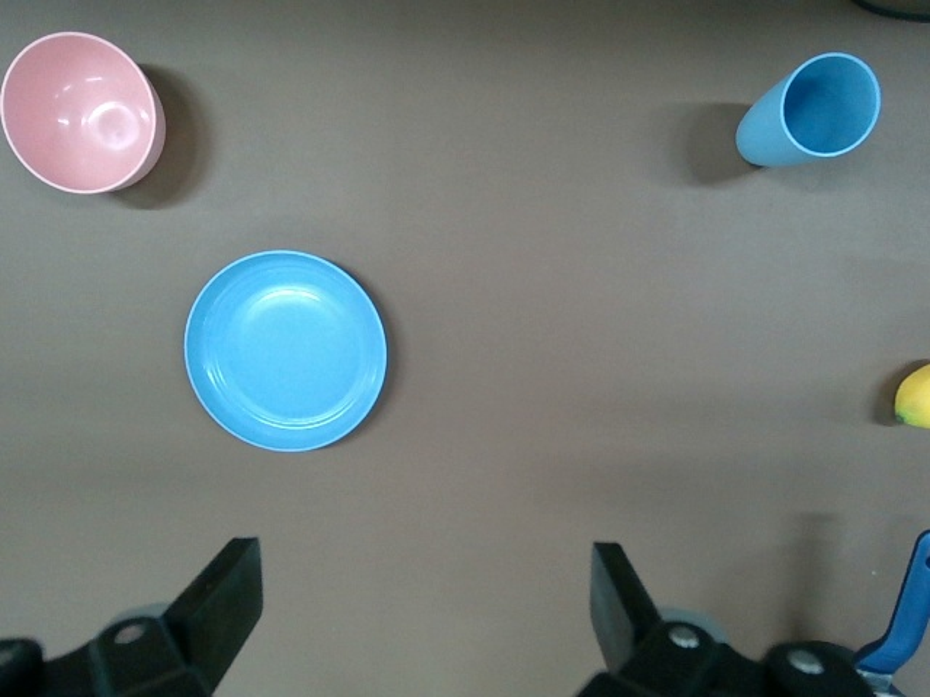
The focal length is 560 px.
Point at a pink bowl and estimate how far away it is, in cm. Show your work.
Pixel: (82, 115)
Edges: (82, 34), (82, 192)
Span in the image = 192 − 34 = 158 px
Actual span ≈ 13.5 cm
Depth = focal length × actual span ÷ span in the image = 560 × 13.5 ÷ 158 = 47.8 cm
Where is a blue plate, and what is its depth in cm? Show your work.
Pixel: (285, 344)
Edges: (185, 351), (385, 351)
Span in the image = 385 − 185 = 200 px
Actual span ≈ 19.8 cm
Depth = focal length × actual span ÷ span in the image = 560 × 19.8 ÷ 200 = 55.4 cm
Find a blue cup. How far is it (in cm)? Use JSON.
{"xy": [821, 109], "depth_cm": 49.4}
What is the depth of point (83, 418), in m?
0.58
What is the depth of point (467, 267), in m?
0.56
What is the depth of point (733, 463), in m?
0.58
